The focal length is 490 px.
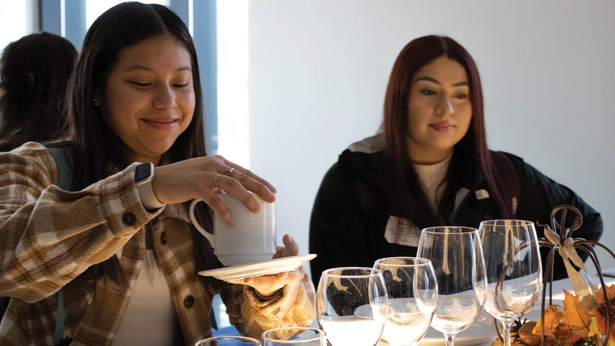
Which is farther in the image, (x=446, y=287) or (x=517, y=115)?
(x=517, y=115)

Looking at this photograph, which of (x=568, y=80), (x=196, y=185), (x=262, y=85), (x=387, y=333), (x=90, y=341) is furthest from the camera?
(x=262, y=85)

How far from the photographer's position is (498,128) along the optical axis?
9.51 feet

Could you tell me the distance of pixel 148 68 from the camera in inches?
44.5

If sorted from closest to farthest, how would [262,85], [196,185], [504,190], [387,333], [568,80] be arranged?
[387,333] → [196,185] → [504,190] → [568,80] → [262,85]

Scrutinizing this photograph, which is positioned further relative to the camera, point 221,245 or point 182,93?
point 182,93

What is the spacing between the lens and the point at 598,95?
8.36ft

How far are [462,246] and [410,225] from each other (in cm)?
112

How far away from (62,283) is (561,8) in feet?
9.05

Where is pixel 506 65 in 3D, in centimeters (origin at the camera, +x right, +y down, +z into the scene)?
(115, -62, 284)

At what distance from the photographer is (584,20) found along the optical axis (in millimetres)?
2566

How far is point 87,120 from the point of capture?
116cm

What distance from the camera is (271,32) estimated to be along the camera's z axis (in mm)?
4004

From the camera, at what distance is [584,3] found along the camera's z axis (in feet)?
8.41

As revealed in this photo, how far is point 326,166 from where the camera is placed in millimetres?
3850

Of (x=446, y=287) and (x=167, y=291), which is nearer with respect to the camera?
(x=446, y=287)

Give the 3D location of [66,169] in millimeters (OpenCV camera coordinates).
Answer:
(-542, -8, 1101)

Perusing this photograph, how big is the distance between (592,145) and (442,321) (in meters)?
2.37

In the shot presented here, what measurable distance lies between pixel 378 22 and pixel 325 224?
7.05ft

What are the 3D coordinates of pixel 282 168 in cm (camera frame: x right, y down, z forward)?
(-21, -4, 402)

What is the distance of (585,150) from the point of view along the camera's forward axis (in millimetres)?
2605

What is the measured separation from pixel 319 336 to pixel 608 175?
259 cm

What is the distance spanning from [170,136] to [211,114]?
2.63 m
